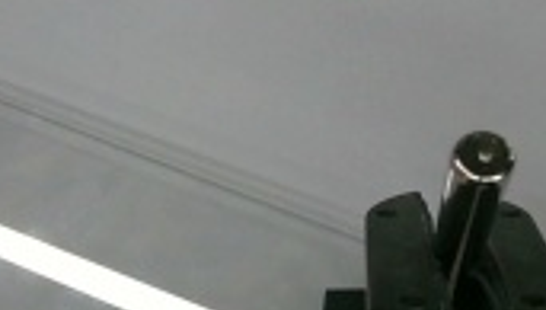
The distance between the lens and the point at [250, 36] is 16.1 cm.
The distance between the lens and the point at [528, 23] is 15.3 cm.
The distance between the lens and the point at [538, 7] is 15.4 cm.
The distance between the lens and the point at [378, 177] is 13.9 cm.
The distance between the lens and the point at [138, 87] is 15.8 cm.
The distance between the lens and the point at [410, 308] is 7.6 cm.
